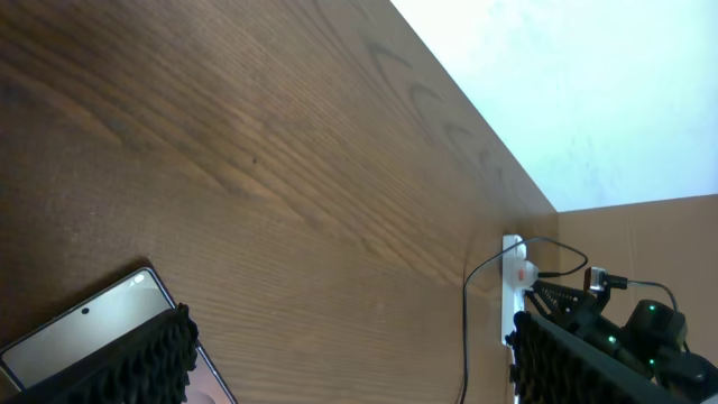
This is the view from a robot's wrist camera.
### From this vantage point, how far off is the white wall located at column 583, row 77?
60.6 cm

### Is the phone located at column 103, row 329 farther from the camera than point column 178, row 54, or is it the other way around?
point column 178, row 54

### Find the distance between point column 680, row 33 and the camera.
50.9 cm

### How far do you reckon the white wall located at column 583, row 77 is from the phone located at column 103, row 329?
71.4 cm

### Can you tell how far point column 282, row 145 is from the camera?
33.2 cm

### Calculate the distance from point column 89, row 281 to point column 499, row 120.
72.7 cm

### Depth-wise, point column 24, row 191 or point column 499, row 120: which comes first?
point column 24, row 191

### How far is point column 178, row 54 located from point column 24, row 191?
13.6 cm

